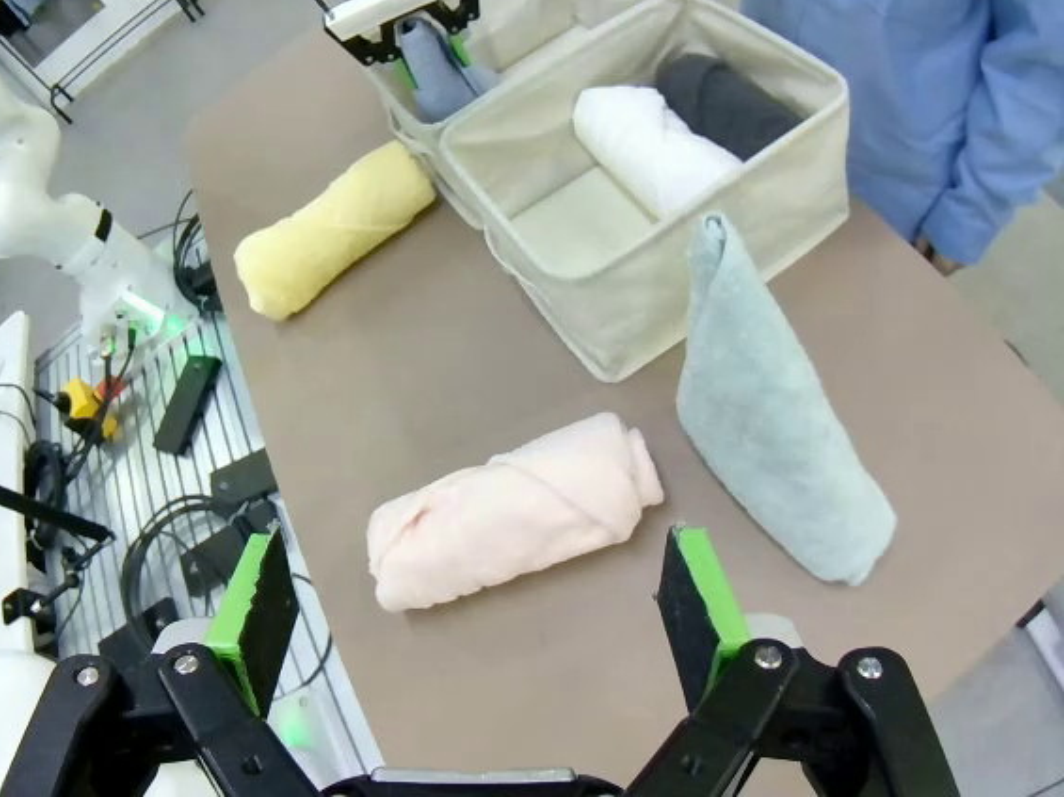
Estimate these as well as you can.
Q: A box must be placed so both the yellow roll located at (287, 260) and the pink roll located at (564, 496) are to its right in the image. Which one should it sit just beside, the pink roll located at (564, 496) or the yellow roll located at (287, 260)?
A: The yellow roll.
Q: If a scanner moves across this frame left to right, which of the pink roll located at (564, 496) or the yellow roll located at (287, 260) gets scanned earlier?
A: The yellow roll.
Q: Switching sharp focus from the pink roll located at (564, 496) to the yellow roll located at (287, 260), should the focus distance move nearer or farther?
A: Farther.
